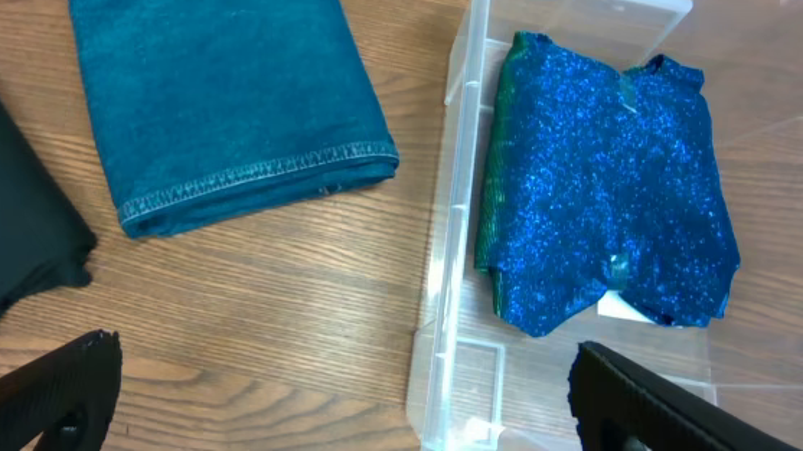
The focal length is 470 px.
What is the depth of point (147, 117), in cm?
34.7
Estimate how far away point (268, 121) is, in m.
0.347
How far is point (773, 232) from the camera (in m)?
0.414
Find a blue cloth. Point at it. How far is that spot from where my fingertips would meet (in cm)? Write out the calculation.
Where the fingertips would meet: pixel (338, 358), depth ≈ 9.5 cm
Blue cloth: pixel (606, 218), depth ≈ 36.7 cm
Ahead = object depth − fingertip depth = 36.7 − 9.5 = 27.2 cm
Right of the fingertips ≈ 20.8 cm
Down from the fingertips ≈ -1.4 cm
Straight-line distance = √(ahead² + right² + down²) = √(27.2² + 20.8² + (-1.4)²) = 34.3 cm
